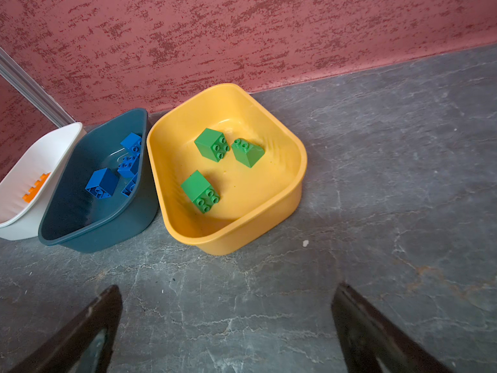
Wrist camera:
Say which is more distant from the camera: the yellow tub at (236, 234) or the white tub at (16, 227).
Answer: The white tub.
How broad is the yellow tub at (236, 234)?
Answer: 16.3 cm.
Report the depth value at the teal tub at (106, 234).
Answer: 28.6 cm.
